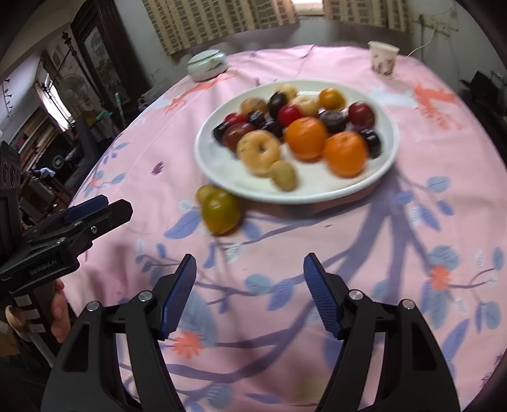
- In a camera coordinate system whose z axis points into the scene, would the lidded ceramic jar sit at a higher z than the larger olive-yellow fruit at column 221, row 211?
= yes
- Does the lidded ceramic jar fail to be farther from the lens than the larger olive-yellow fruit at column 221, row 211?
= no
